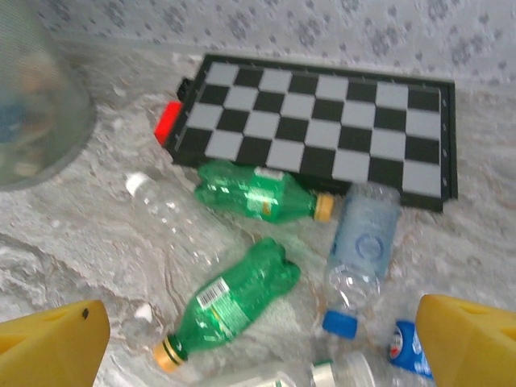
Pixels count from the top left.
Measured sideways from the fingers, the position of the black-and-white checkerboard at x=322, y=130 is 81 mm to the right.
The forward offset of the black-and-white checkerboard from the gripper's fingertips along the gripper's axis is 326 mm.
